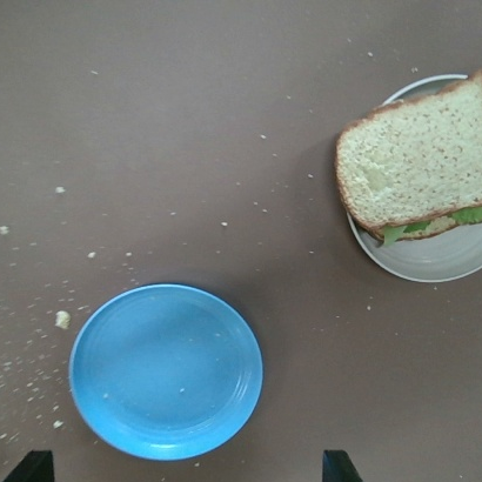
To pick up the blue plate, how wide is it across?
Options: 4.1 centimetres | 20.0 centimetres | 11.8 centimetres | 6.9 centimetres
20.0 centimetres
